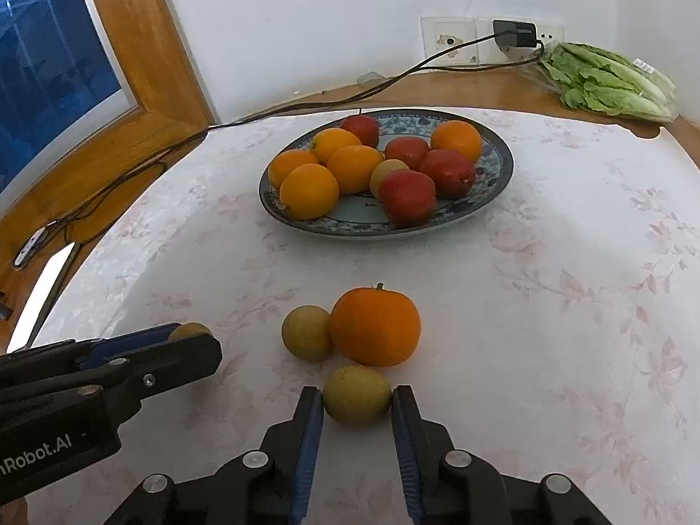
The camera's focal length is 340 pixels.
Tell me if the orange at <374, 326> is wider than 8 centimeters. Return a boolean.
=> False
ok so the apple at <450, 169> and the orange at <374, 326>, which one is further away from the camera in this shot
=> The apple
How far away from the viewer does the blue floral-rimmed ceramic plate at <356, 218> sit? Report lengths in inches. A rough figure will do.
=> 8 inches
